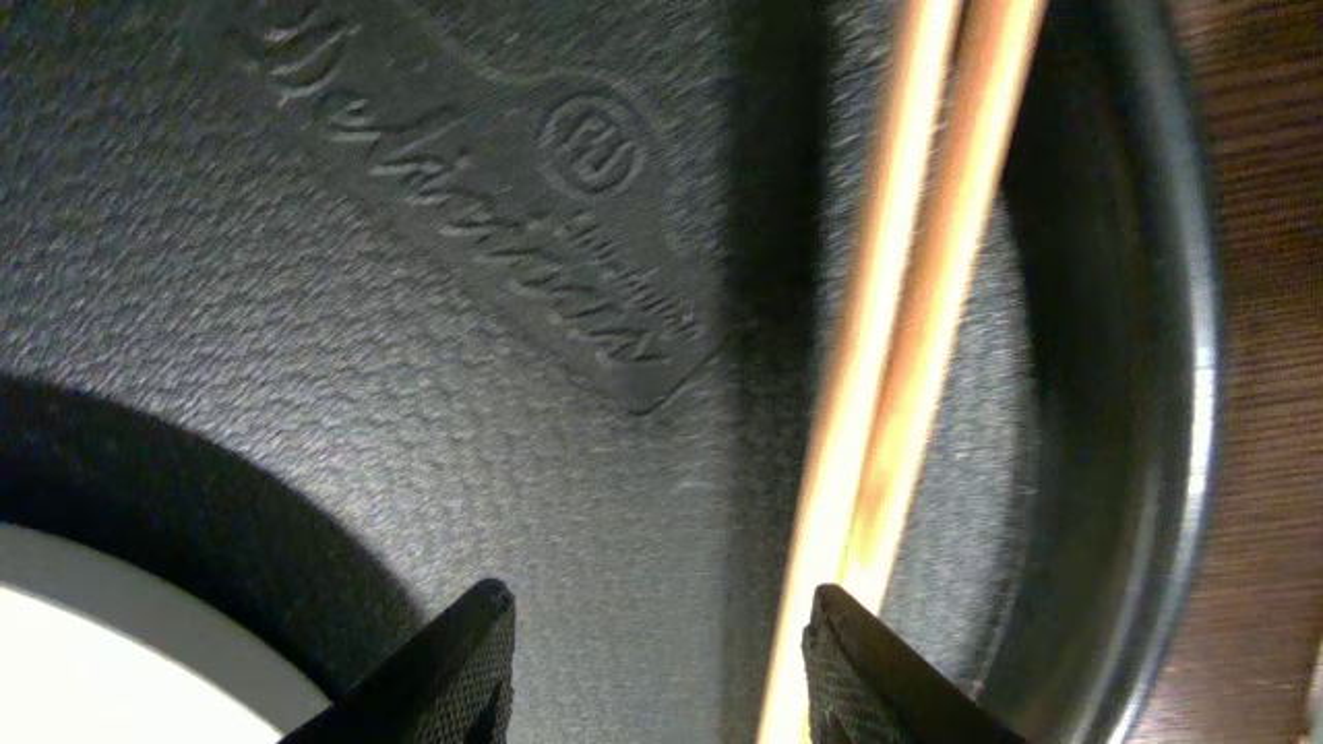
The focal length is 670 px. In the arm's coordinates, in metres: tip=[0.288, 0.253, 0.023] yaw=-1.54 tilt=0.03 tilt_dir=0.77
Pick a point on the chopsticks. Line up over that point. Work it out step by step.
Chopsticks: pixel (908, 354)
Where the gripper would land: (658, 498)
Gap right in the image ≈ 0.039 m
Gap up in the image ≈ 0.032 m
Image right, in the arm's axes = (cos(yaw), sin(yaw)) = (cos(-1.54), sin(-1.54)) = (0.031, -1.000)
Image up, in the arm's axes = (-sin(yaw), cos(yaw)) = (1.000, 0.031)
Move = gap right × image right + gap up × image up = 0.039 × (0.031, -1.000) + 0.032 × (1.000, 0.031) = (0.033, -0.038) m
New position = tip + move = (0.288, 0.253) + (0.033, -0.038) = (0.321, 0.215) m
Length of the move = √(0.033² + (-0.038)²) = 0.050 m
Lined up already (within 0.02 m)? 0.050 ≥ 0.02, so no
